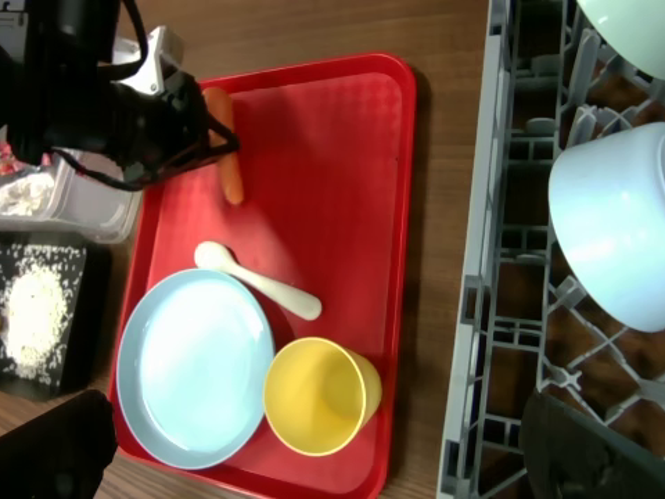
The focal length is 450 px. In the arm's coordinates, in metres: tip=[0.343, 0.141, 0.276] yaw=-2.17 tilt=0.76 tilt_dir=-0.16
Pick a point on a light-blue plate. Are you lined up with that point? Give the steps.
Light-blue plate: at (196, 355)
Spot straight below the gripper: (452, 376)
Error right in the image: about -0.245 m
Error up in the image: about 0.017 m
Image right, in the arm's axes = (cos(yaw), sin(yaw)) = (cos(-2.17), sin(-2.17)) = (-0.564, -0.826)
Image up, in the arm's axes = (-sin(yaw), cos(yaw)) = (0.826, -0.564)
Move = error right * image right + error up * image up = -0.245 * (-0.564, -0.826) + 0.017 * (0.826, -0.564) = (0.152, 0.193) m
Goal = tip + move = (0.343, 0.141) + (0.152, 0.193) = (0.495, 0.334) m
Length of the move = sqrt(0.152^2 + 0.193^2) = 0.246 m
Lined up (within 0.02 m)? 0.246 >= 0.02, so no
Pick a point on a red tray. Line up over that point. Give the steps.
Red tray: at (324, 112)
Spot straight below the gripper: (452, 376)
Error right in the image: about -0.106 m
Error up in the image: about 0.252 m
Image right, in the arm's axes = (cos(yaw), sin(yaw)) = (cos(-2.17), sin(-2.17)) = (-0.564, -0.826)
Image up, in the arm's axes = (-sin(yaw), cos(yaw)) = (0.826, -0.564)
Move = error right * image right + error up * image up = -0.106 * (-0.564, -0.826) + 0.252 * (0.826, -0.564) = (0.268, -0.055) m
Goal = tip + move = (0.343, 0.141) + (0.268, -0.055) = (0.611, 0.086) m
Length of the move = sqrt(0.268^2 + (-0.055)^2) = 0.274 m
Lined up already (within 0.02 m)? 0.274 >= 0.02, so no
